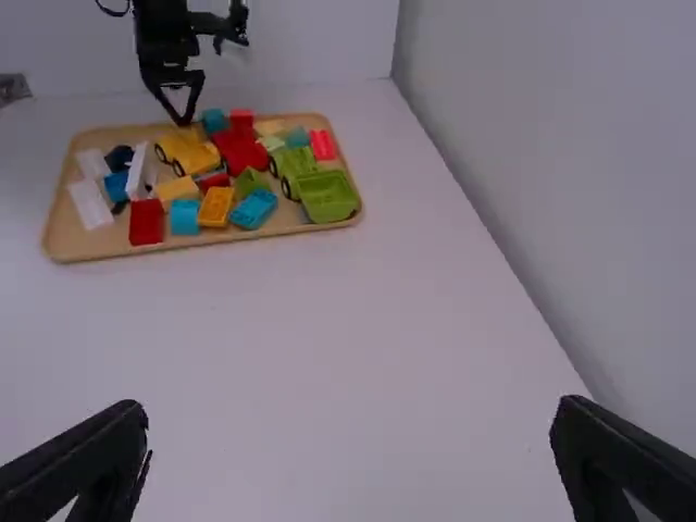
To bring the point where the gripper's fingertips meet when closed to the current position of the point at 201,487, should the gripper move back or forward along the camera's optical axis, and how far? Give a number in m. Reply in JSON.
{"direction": "forward", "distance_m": 0.241}

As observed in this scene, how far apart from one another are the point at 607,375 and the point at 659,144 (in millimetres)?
224

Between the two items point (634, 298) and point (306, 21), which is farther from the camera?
point (306, 21)

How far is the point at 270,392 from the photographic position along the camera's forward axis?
392mm

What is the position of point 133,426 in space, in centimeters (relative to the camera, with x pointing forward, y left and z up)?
(8.9, 4.6, -3.4)

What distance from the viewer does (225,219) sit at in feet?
1.656

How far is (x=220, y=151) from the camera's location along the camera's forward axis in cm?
58.9

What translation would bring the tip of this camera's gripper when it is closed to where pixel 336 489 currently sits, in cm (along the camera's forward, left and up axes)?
(24.7, 1.1, -14.6)

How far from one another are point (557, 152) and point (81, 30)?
708 millimetres

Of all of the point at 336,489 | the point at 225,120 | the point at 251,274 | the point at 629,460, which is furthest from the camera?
the point at 225,120

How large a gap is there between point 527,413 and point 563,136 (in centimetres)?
28.2

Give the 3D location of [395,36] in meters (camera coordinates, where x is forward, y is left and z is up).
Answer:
(0.777, -0.084, 0.421)

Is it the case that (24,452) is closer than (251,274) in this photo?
Yes

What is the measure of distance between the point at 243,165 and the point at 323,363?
305mm

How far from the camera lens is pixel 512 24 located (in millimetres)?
493

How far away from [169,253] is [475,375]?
36.3cm

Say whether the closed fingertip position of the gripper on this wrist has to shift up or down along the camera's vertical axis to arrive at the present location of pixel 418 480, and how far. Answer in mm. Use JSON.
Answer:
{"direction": "down", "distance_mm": 143}

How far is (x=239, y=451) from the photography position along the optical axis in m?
0.356

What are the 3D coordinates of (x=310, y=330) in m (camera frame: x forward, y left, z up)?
(0.440, 0.040, -0.066)

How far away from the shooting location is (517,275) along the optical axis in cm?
54.3

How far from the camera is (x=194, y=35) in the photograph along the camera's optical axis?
485 millimetres

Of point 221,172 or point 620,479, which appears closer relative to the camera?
point 620,479

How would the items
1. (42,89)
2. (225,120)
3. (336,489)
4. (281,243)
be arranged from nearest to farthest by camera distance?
(336,489)
(281,243)
(225,120)
(42,89)

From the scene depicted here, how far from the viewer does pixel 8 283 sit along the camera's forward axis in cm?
45.0

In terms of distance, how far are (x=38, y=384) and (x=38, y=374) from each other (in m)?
0.010

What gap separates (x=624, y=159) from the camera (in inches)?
14.80

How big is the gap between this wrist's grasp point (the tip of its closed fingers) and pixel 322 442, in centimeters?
29.6
